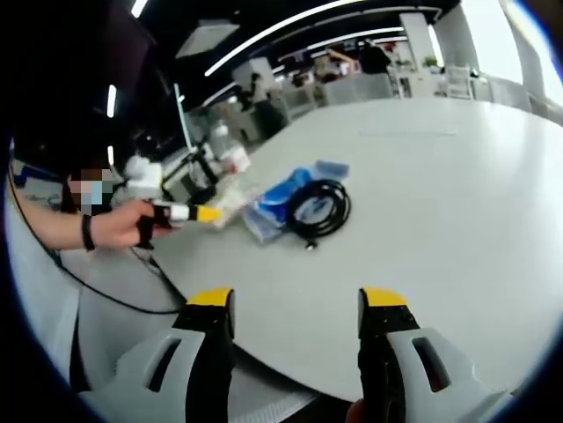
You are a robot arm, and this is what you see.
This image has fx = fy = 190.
Operator: Given the surface at (207, 301) and the surface at (419, 199), return the one closer to the camera.
Robot: The surface at (207, 301).
Operator: What's the length of the vector from the surface at (378, 154) to the surface at (302, 365)?
Robot: Around 16.1 inches.
Operator: Using depth, how far is the surface at (354, 99) from the surface at (207, 301)?
Robot: Around 48.5 inches.
Operator: Depth ordering question: the surface at (302, 365) in front of the surface at (378, 154) relative to the camera?
Robot: Yes.
Operator: Compute the norm of the vector from the surface at (419, 199) to the surface at (278, 255).
Robot: Around 9.0 inches.
Operator: Is the gap between the camera and the surface at (444, 171) smaller than 19 inches?
Robot: Yes.
Operator: How far does the surface at (354, 99) lie from the point of view of this shot?
Robot: Around 38.4 inches.
